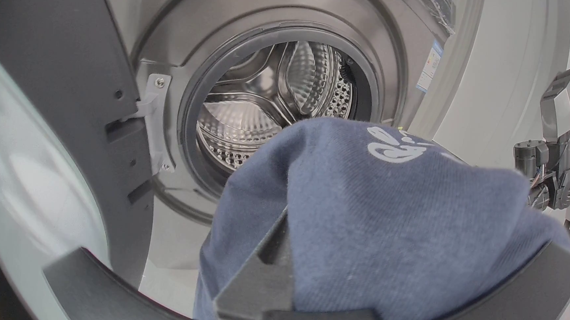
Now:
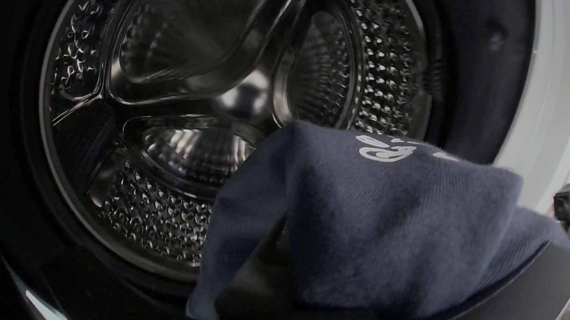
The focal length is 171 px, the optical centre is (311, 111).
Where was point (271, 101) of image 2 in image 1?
[276, 84]
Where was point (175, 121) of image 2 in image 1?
[222, 96]
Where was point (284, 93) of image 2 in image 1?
[284, 79]
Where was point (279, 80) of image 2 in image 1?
[281, 72]
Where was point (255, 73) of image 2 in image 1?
[267, 67]
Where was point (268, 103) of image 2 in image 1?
[274, 85]
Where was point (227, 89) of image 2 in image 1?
[251, 76]
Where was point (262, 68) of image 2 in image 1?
[271, 64]
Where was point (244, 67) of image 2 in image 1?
[261, 64]
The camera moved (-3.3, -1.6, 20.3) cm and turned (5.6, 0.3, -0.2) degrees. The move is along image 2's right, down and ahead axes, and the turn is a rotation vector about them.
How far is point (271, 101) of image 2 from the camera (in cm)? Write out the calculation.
Same point in image 1: (276, 84)
Lens distortion: small
Corrected for the turn = (276, 84) rotated by (-5.6, -0.3, 0.2) degrees = (276, 101)
Disparity in x = 276 - 271 = 5 px, too small to triangulate
Depth by eye ≈ 29.6 cm
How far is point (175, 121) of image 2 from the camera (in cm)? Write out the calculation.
Same point in image 1: (222, 96)
Lens distortion: too large to triangulate
Depth by eye ≈ 25.1 cm
